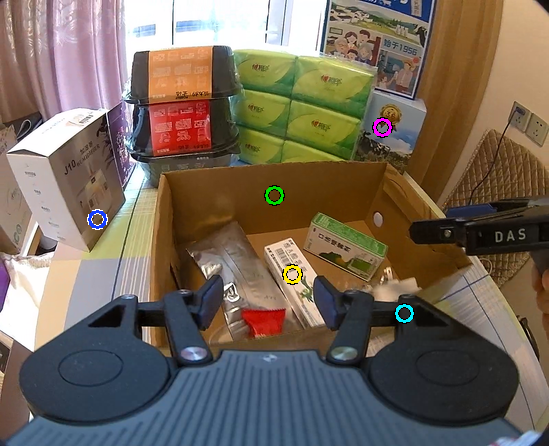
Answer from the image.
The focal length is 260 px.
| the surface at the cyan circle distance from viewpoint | 7.7 cm. |
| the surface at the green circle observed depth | 35.8 cm. |
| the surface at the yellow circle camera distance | 29.1 cm. |
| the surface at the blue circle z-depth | 34.9 cm. |
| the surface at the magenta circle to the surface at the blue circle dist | 56.8 cm. |
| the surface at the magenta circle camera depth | 48.2 cm. |
